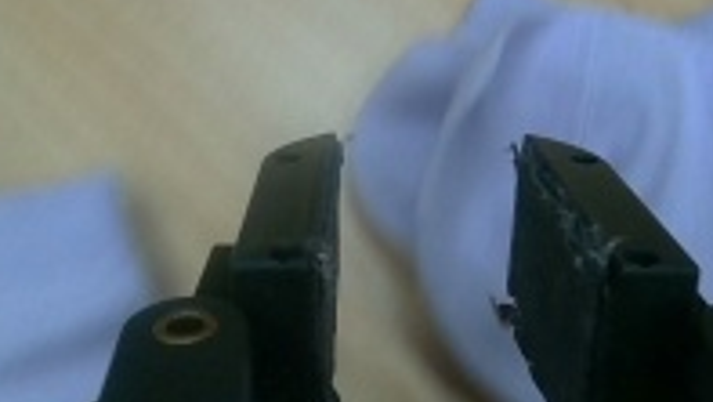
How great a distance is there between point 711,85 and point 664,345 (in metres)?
0.10

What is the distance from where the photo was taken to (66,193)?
147 millimetres

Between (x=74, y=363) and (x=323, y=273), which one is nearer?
(x=323, y=273)

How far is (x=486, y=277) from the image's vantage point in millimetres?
145

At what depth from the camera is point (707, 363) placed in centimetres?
6.8

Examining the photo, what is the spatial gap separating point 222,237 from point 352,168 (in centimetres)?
3.0

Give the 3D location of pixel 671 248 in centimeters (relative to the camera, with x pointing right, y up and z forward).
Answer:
(3.0, -0.5, 7.7)

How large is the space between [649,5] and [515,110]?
58mm

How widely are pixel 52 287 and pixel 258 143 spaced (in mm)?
51

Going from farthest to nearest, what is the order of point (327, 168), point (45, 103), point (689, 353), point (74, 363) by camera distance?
point (45, 103), point (74, 363), point (327, 168), point (689, 353)

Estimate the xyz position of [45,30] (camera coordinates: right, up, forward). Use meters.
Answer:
(-0.071, 0.039, 0.176)

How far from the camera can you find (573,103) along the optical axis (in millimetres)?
152

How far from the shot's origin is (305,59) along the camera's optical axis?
176mm

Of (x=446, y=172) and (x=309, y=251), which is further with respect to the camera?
(x=446, y=172)

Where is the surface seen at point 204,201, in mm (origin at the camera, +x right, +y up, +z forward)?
(-31, 0, 162)

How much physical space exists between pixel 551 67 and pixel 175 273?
0.08 m

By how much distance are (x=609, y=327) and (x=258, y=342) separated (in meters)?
0.03

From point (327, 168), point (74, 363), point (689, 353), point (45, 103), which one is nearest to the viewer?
point (689, 353)

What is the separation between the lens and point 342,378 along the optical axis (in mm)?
150

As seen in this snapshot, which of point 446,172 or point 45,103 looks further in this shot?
point 45,103

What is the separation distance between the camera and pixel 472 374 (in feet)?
0.50

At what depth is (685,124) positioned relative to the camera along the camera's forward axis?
151mm

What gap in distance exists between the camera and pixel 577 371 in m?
0.08
